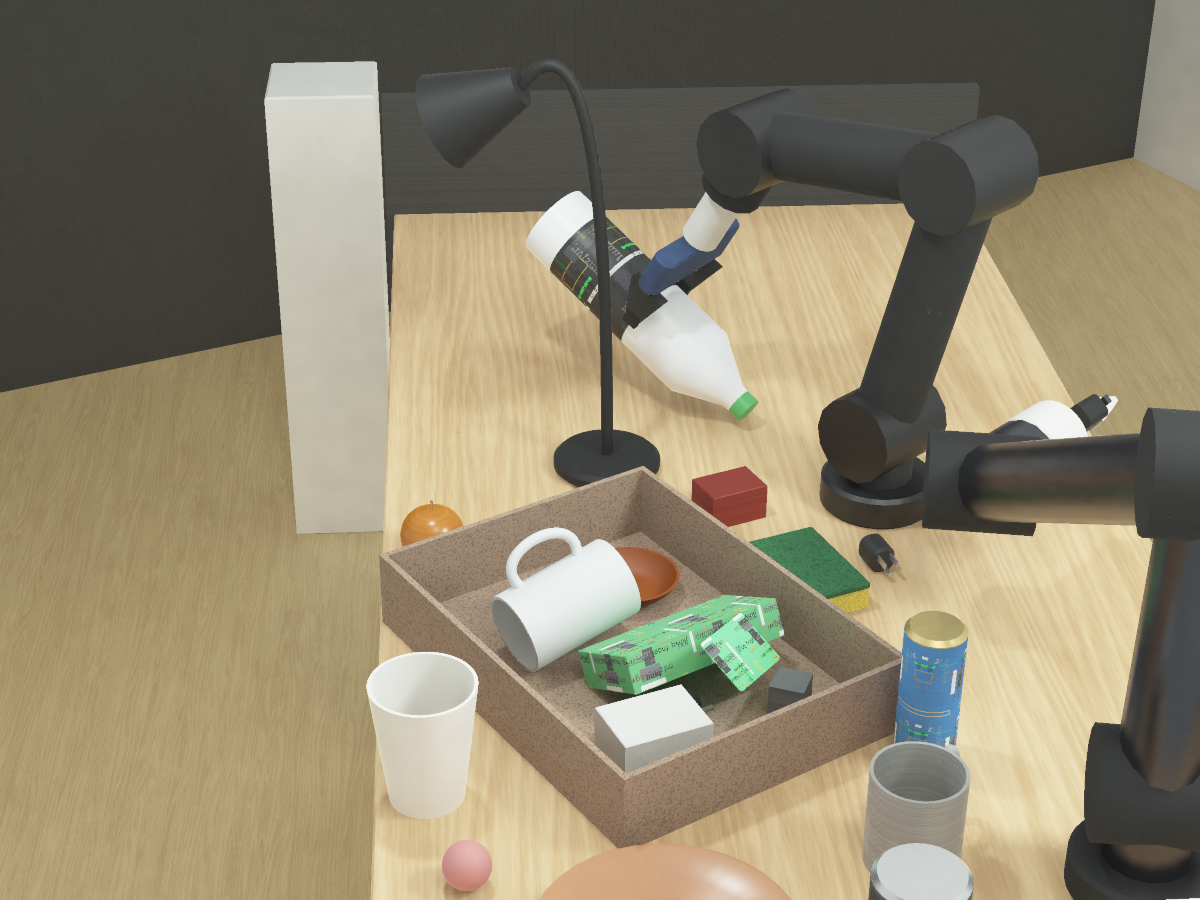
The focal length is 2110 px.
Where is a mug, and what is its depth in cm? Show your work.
Position in the image: (563, 599)
Edges: (496, 624), (618, 553)
Apparent size = sqrt((618 - 496)^2 + (624 - 553)^2) = 141 px
Physical size ≈ 13.3 cm
Depth = focal length * physical size / apparent size = 2110 * 13.3 / 141 = 199.0 cm
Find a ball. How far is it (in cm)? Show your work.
Position in the image: (466, 865)
Edges: (442, 865), (491, 865)
Apparent size = 491 - 442 = 49 px
Physical size ≈ 3.8 cm
Depth = focal length * physical size / apparent size = 2110 * 3.8 / 49 = 163.6 cm
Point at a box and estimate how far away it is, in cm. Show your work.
Position in the image: (672, 644)
Edges: (586, 680), (777, 607)
Apparent size = sqrt((777 - 586)^2 + (680 - 607)^2) = 204 px
Physical size ≈ 18.5 cm
Depth = focal length * physical size / apparent size = 2110 * 18.5 / 204 = 191.3 cm
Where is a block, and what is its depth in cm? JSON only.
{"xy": [788, 688], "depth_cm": 184.7}
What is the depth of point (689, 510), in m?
2.043
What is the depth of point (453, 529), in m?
2.052
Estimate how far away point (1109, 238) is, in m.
5.139
